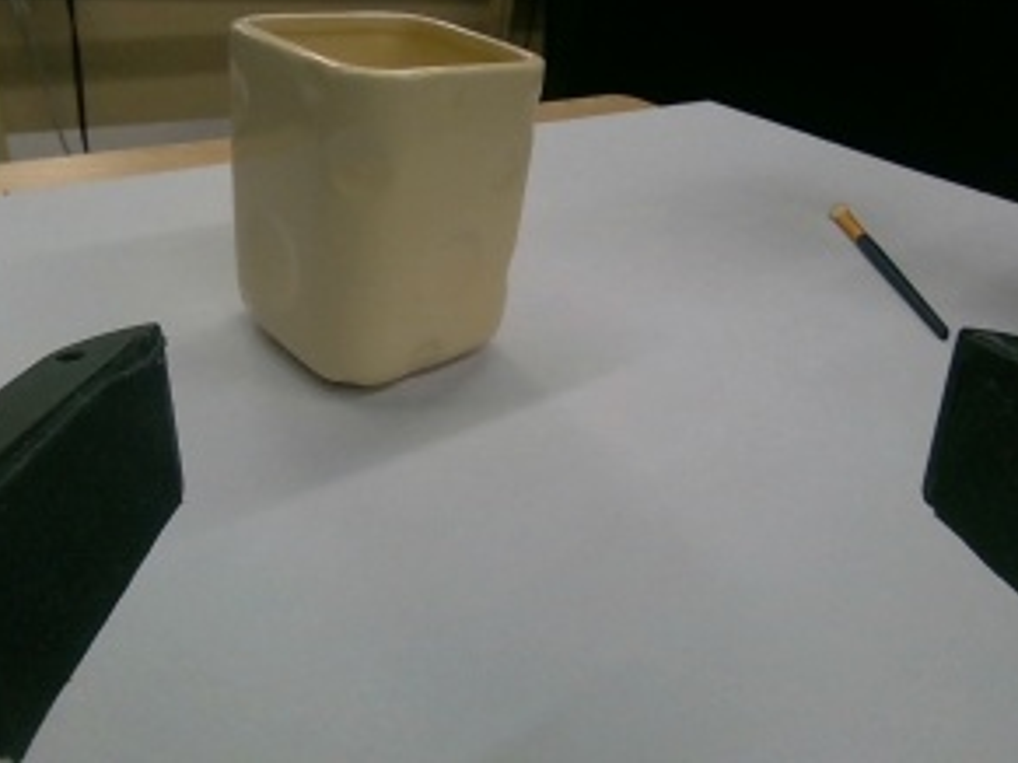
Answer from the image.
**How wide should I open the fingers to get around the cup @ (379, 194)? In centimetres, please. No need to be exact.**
10 cm

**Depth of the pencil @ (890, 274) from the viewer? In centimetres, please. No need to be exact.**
41 cm

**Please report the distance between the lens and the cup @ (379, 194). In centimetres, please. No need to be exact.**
23 cm

